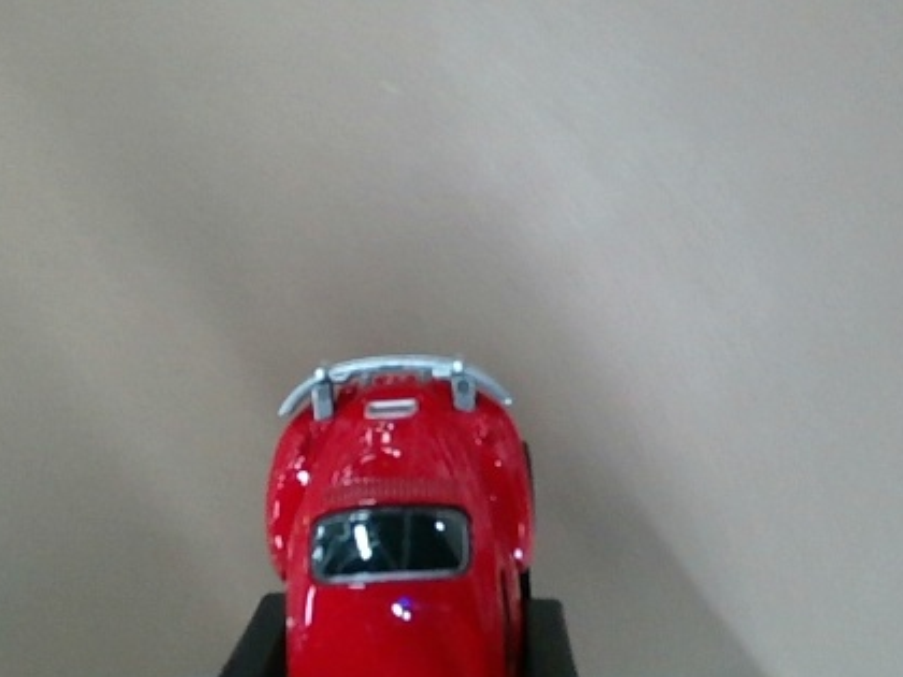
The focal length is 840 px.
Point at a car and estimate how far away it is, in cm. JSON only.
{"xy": [403, 482], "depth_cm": 13.8}
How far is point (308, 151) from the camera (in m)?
0.299
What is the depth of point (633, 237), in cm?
29.6
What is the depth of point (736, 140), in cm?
29.0
